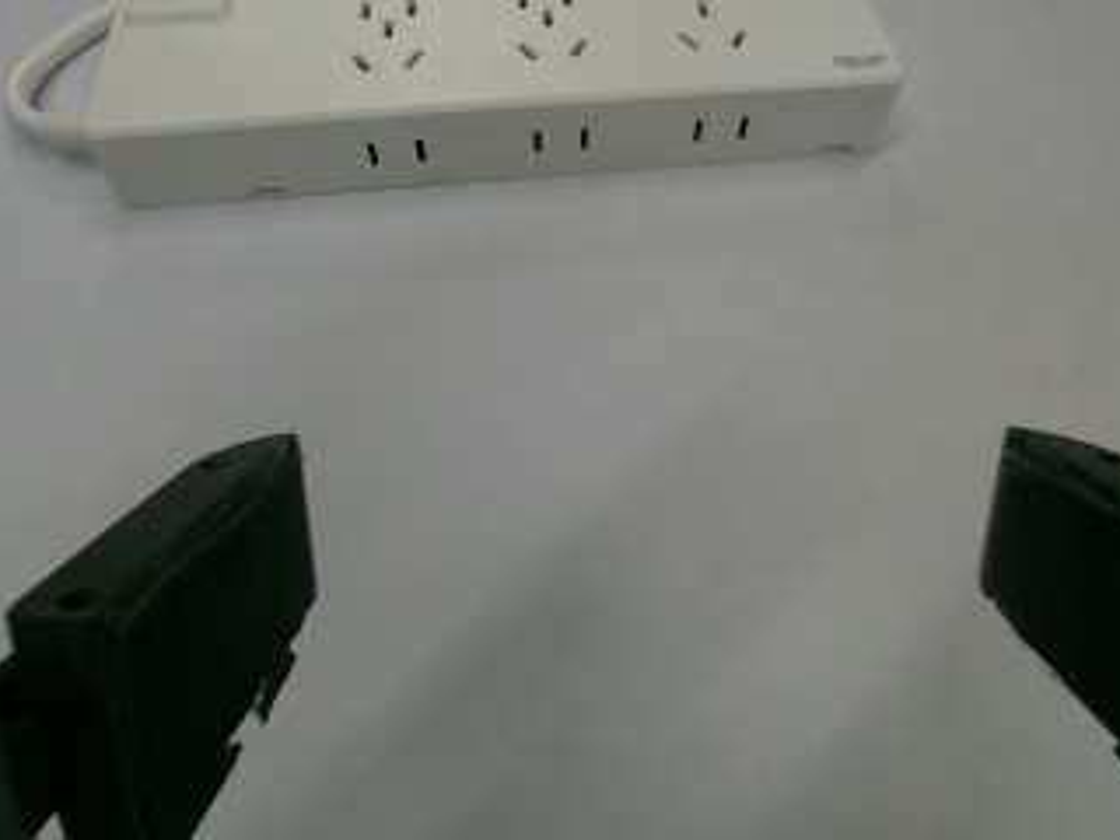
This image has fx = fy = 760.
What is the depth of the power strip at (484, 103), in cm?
21.2
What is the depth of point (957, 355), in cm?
18.7
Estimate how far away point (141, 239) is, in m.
0.203
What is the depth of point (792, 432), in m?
0.176
